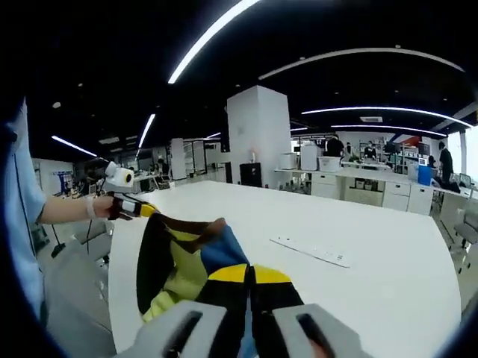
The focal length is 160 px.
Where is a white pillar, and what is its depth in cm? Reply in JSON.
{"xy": [258, 111], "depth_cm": 274.9}
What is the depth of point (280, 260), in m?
0.427
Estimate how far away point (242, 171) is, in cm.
302.7
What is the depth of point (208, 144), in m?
5.900
